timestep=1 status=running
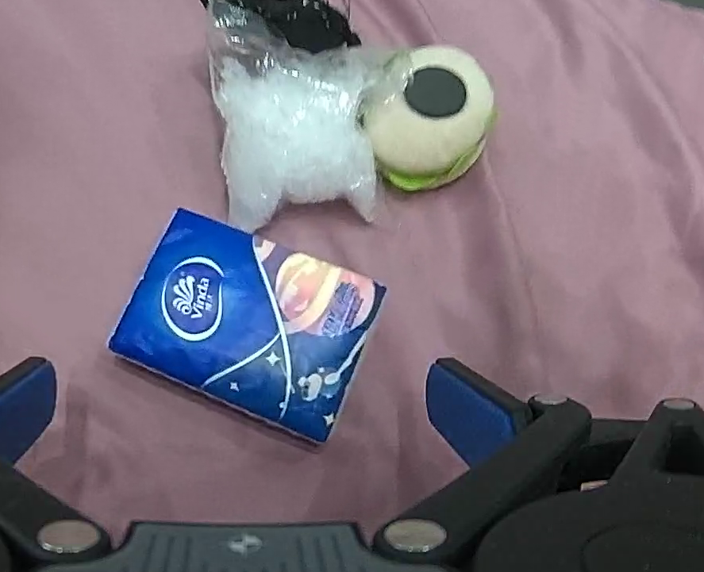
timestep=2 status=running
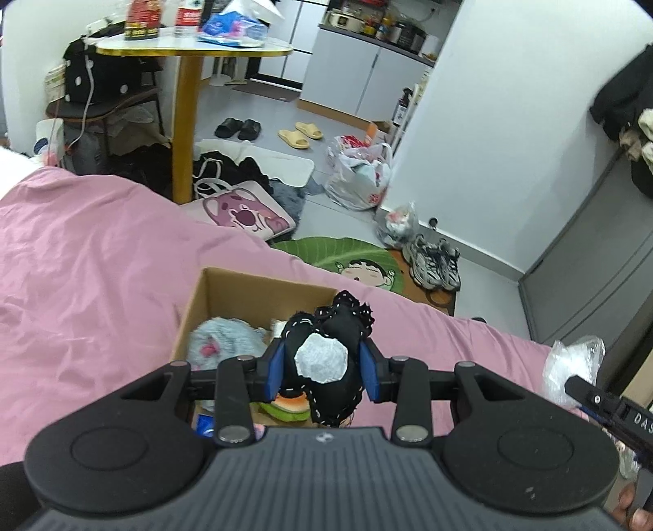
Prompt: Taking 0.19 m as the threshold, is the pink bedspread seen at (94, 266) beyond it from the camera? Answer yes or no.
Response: yes

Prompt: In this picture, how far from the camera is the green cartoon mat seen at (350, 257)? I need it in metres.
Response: The green cartoon mat seen at (350, 257) sits about 1.20 m away.

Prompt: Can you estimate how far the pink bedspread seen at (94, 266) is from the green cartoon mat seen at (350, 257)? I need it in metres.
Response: The distance is about 0.96 m.

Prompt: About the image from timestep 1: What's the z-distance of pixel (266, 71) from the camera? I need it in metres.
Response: Around 0.19 m.

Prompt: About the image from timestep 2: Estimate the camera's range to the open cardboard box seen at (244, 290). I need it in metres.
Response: Approximately 0.33 m.

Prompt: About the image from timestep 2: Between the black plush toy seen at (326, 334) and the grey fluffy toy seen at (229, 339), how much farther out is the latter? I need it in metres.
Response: It's 0.13 m deeper.

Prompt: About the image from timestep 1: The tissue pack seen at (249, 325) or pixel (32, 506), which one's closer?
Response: Pixel (32, 506) sits closer.

